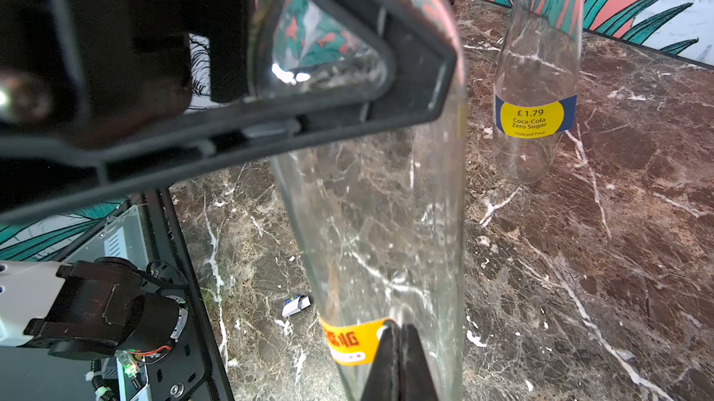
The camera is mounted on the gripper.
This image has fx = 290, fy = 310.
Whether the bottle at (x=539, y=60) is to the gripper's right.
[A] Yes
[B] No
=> [A]
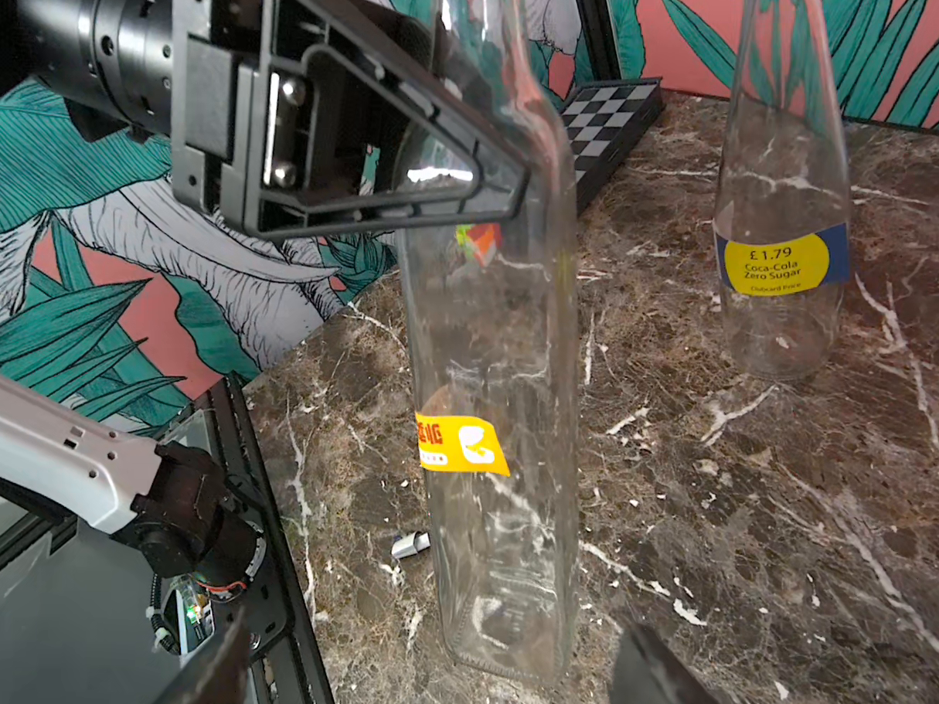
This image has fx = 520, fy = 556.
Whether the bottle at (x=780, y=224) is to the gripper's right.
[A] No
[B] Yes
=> [B]
